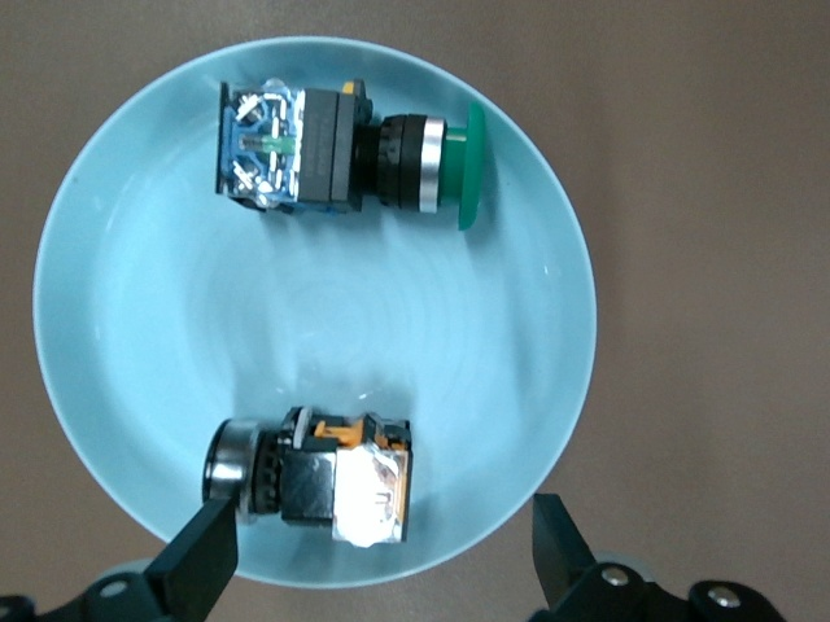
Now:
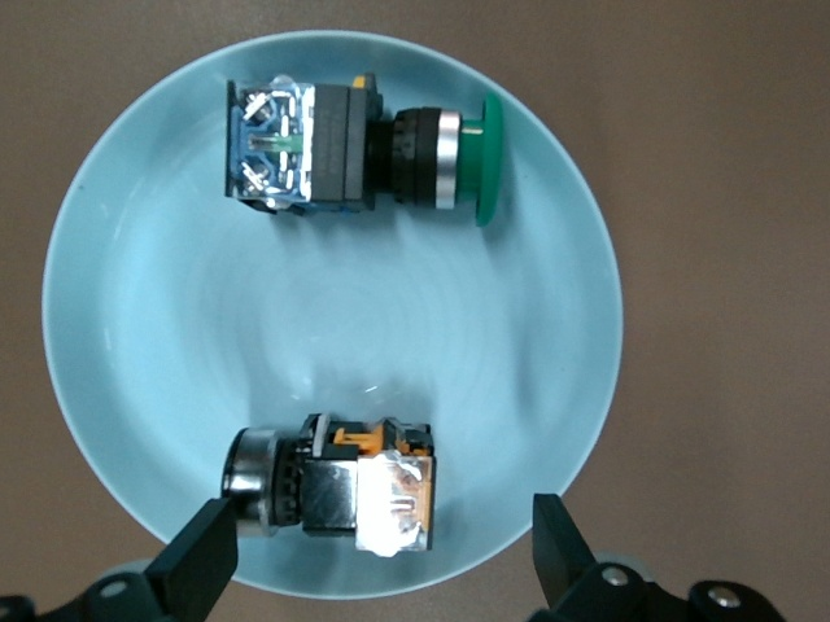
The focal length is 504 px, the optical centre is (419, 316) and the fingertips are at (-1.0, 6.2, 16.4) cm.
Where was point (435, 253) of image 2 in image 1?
[418, 254]
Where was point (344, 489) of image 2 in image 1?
[323, 480]
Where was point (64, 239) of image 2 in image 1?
[56, 229]
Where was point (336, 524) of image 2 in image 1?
[314, 513]
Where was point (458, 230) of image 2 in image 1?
[441, 232]
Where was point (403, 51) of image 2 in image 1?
[392, 59]
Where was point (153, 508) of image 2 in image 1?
[137, 495]
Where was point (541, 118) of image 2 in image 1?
[525, 128]
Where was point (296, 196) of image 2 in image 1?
[284, 195]
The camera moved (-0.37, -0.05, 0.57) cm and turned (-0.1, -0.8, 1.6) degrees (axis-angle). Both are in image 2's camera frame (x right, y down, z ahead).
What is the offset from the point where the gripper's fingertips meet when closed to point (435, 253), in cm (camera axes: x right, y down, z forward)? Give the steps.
Same point in image 1: (418, 254)
Lens distortion: small, but the point shifts too little to triangulate reliably
Depth by eye ~ 17.4 cm
Right of the camera = (x - centre x) * depth / focal length = (435 - 419) * 17.4 / 504 = 0.6 cm
Down from the camera = (y - centre y) * depth / focal length = (253 - 316) * 17.4 / 504 = -2.2 cm
From the fingertips = (right, down, depth) - fingertips = (0.6, -2.2, 17.4) - (-1.0, 6.2, 16.4) = (1.6, -8.4, 1.0) cm
Between the fingers? no
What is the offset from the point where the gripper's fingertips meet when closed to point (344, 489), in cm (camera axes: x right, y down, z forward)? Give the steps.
Same point in image 1: (323, 480)
Lens distortion: small
With the camera's turn undone = (323, 480) rotated by (0.1, 0.8, -1.6) degrees = (335, 481)
Shift in x = 335 - 344 = -9 px, too small to triangulate
Depth by eye ~ 15.9 cm
Right of the camera = (x - centre x) * depth / focal length = (344 - 419) * 15.9 / 504 = -2.4 cm
Down from the camera = (y - centre y) * depth / focal length = (489 - 316) * 15.9 / 504 = 5.5 cm
From the fingertips = (right, down, depth) - fingertips = (-2.4, 5.5, 15.9) - (-1.0, 6.2, 16.4) = (-1.4, -0.7, -0.5) cm
Between the fingers? yes
